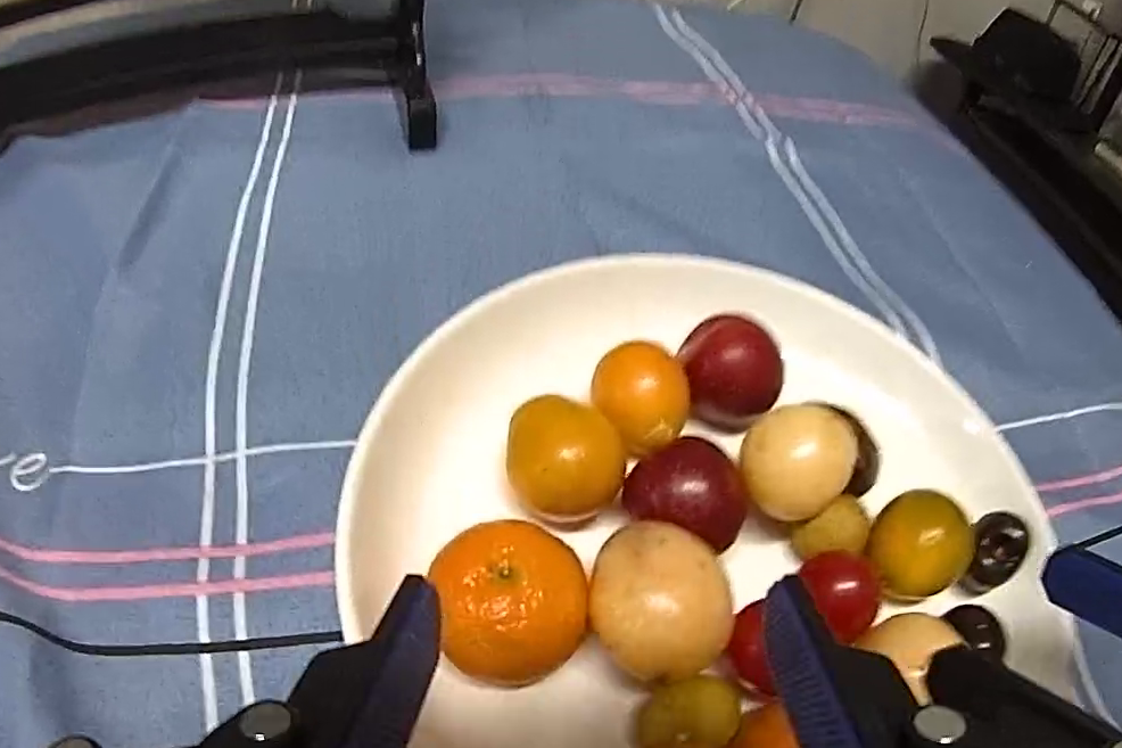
the brownish-yellow fruit at pixel column 659, row 597 z-depth ... 173 mm
grip width for the brownish-yellow fruit at pixel column 659, row 597 ... 38 mm
the orange at pixel column 508, row 581 range from camera ... 174 mm
